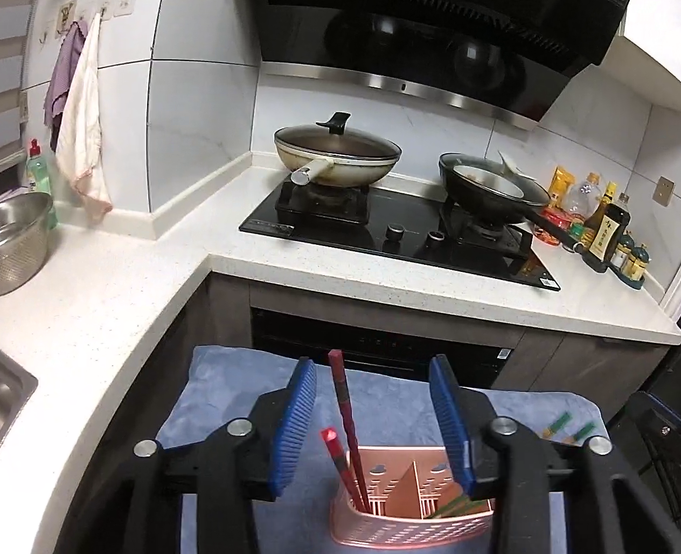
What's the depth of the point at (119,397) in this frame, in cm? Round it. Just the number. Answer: 34
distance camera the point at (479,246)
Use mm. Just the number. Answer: 781
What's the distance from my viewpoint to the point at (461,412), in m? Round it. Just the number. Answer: 0.08
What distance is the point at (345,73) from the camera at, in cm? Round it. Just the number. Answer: 84
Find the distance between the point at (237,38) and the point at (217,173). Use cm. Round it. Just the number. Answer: 39
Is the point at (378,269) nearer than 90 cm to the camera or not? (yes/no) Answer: Yes.
